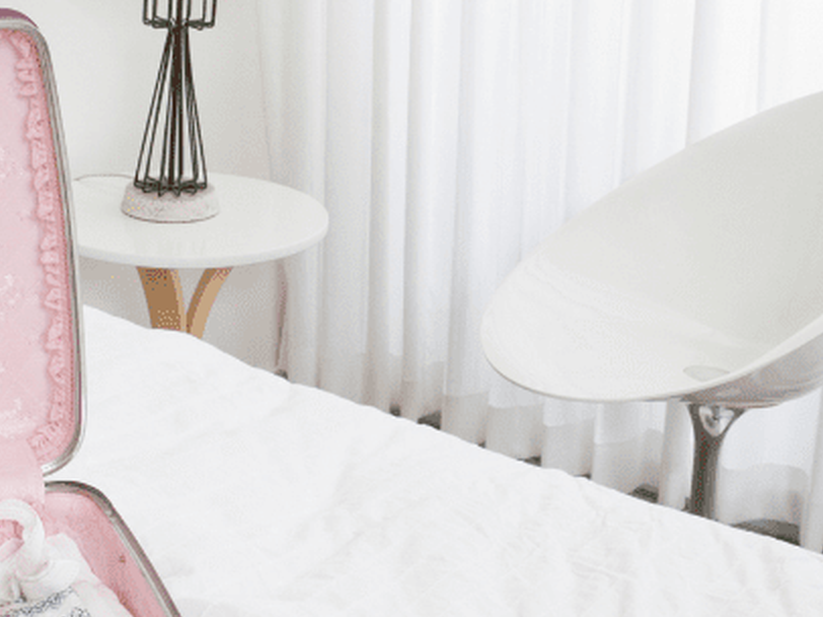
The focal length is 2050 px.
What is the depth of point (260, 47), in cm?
383.9
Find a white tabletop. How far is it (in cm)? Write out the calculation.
Position in the image: (197, 242)
Opposite edges: (76, 226), (327, 222)
Size in pixels = √((327 - 76)² + (226 - 222)²) = 251 px
Actual size ≈ 41.3 cm
Depth = focal length · actual size / size in pixels = 2050 · 41.3 / 251 = 337.3 cm
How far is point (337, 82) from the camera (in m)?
3.716
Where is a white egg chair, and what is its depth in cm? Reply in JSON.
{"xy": [734, 262], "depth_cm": 298.7}
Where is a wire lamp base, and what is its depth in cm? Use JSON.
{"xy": [173, 110], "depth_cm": 341.1}
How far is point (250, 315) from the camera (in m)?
4.057
